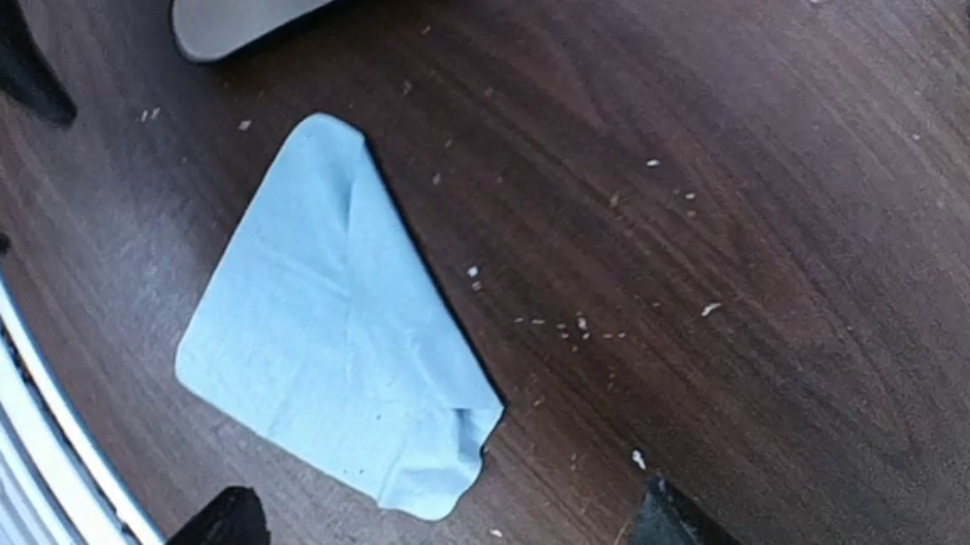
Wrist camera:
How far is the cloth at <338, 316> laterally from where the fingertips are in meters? About 0.04 m to the left.
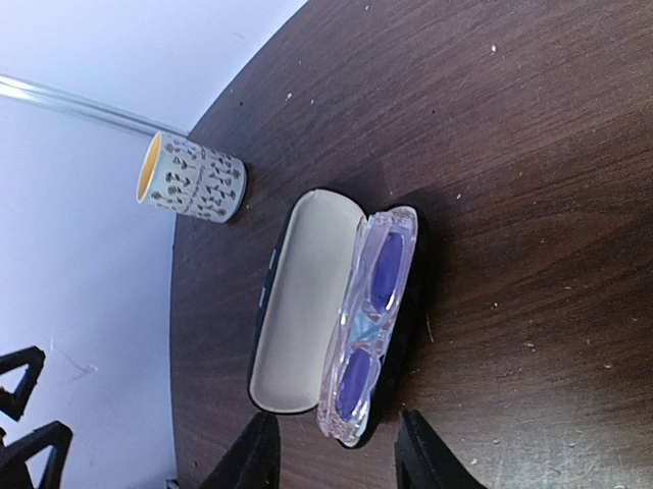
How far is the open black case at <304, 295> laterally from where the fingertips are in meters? About 0.02 m to the left.
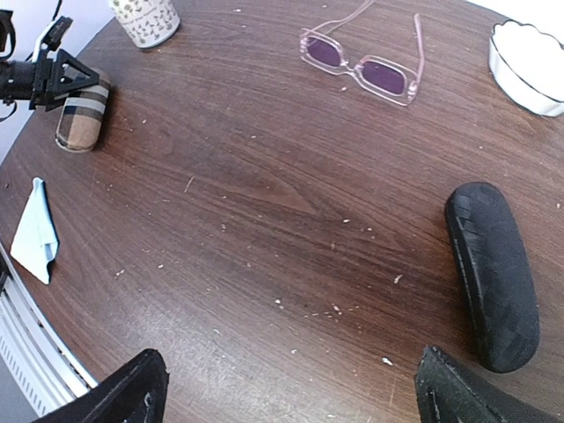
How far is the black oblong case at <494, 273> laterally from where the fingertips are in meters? About 0.15 m to the right.
